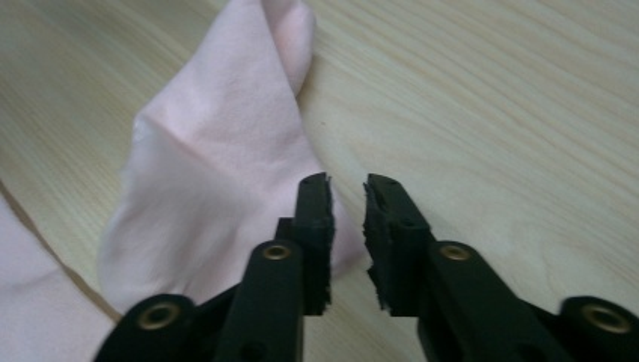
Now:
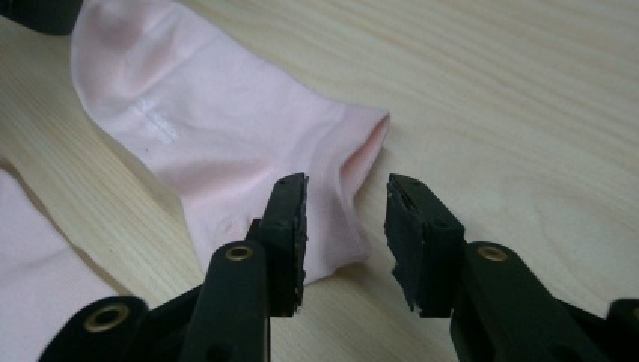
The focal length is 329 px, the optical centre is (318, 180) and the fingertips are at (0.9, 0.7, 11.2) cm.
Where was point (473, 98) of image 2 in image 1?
[489, 136]
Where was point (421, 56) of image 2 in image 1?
[438, 85]
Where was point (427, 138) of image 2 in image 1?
[440, 174]
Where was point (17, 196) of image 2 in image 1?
[1, 210]
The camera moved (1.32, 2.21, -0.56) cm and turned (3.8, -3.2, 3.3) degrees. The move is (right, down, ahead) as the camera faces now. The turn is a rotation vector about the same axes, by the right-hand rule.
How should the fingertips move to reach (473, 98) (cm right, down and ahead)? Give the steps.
In image 1: (489, 136)
Lens distortion: small
Corrected for the turn = (489, 136) rotated by (-3.8, 3.2, -3.3) degrees = (509, 147)
Shift in y = 147 − 98 = 49 px
Pixels from centre = 147 − 180 = -33 px
Depth = (focal length × move down − pixels from centre × move ahead) / shift = (329 × 2.21 − (-33) × (-0.56)) / 49 = (727.09 − 18.48) / 49 = 708.61 / 49 = 14.5 cm
Right of the camera = (x − centre x) × depth / focal length = (473 − 318) × 14.5 / 329 = 6.8 cm
Down from the camera = (y − centre y) × depth / focal length = (98 − 180) × 14.5 / 329 = -3.6 cm
Offset = (right, down, depth) − fingertips = (6.8, -3.6, 14.5) − (0.9, 0.7, 11.2) = (5.9, -4.3, 3.3) cm
Between the fingers? no
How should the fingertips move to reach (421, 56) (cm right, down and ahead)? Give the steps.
In image 1: (438, 85)
Lens distortion: small
Corrected for the turn = (438, 85) rotated by (-3.8, 3.2, -3.3) degrees = (452, 99)
Shift in y = 99 − 56 = 43 px
Pixels from centre = 99 − 180 = -81 px
Depth = (focal length × move down − pixels from centre × move ahead) / shift = (329 × 2.21 − (-81) × (-0.56)) / 43 = (727.09 − 45.36) / 43 = 681.73 / 43 = 15.9 cm
Right of the camera = (x − centre x) × depth / focal length = (421 − 318) × 15.9 / 329 = 5.0 cm
Down from the camera = (y − centre y) × depth / focal length = (56 − 180) × 15.9 / 329 = -6.0 cm
Offset = (right, down, depth) − fingertips = (5.0, -6.0, 15.9) − (0.9, 0.7, 11.2) = (4.1, -6.7, 4.7) cm
Between the fingers? no
